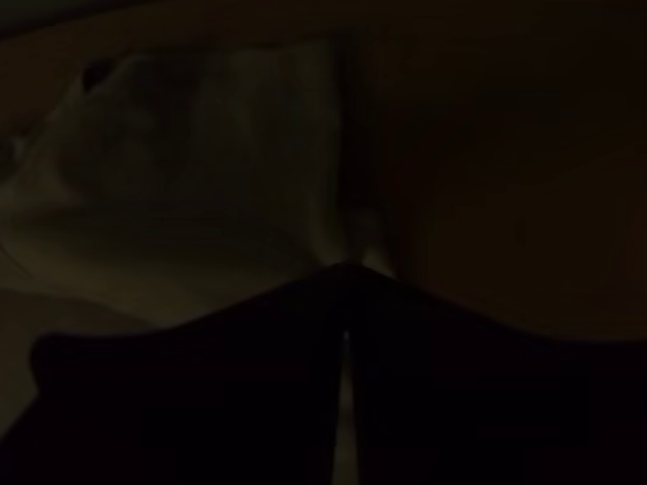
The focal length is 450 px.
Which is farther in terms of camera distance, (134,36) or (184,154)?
(134,36)

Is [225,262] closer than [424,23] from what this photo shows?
Yes

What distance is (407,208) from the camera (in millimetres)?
194

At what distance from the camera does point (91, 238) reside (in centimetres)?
17.2

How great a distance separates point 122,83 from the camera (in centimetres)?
17.8

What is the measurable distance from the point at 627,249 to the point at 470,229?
82mm

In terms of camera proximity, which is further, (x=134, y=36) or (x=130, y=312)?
(x=134, y=36)

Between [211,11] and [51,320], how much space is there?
0.178 metres

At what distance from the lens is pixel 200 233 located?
17.1 centimetres

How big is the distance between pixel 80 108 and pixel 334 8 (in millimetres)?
137

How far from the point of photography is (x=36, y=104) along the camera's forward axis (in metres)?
0.220

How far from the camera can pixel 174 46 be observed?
0.216 m

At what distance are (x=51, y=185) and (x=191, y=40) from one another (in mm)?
106

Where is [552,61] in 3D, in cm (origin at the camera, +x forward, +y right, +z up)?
(19.6, 11.8, 8.9)

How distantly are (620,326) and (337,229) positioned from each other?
5.54 inches

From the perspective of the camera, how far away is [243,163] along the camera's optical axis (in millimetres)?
177

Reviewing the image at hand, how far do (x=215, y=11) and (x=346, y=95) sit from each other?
92 mm

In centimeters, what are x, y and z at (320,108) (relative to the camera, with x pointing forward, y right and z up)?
(17.7, -0.2, 5.4)

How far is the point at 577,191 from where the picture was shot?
0.614 feet

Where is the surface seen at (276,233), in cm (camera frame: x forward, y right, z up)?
(17.1, -1.8, 0.3)

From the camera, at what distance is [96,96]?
0.586 feet
